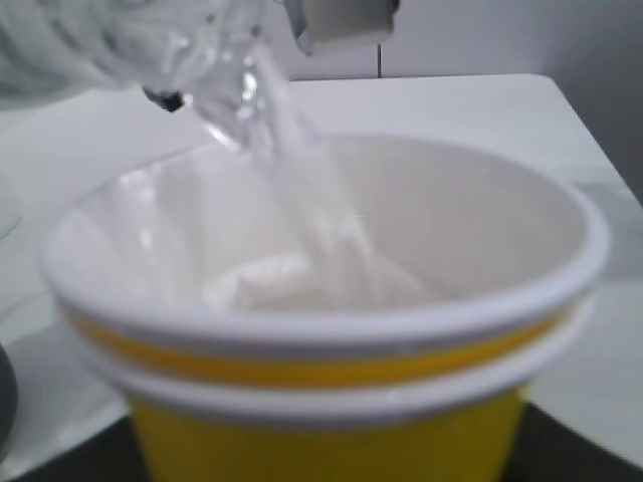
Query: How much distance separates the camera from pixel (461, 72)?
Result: 566 mm
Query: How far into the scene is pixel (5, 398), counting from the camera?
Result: 204 mm
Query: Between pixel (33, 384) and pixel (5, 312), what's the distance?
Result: 63 mm
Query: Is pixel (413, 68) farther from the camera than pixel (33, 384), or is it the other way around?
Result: pixel (413, 68)
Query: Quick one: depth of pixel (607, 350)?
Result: 219 mm
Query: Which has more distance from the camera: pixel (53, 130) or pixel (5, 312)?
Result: pixel (53, 130)
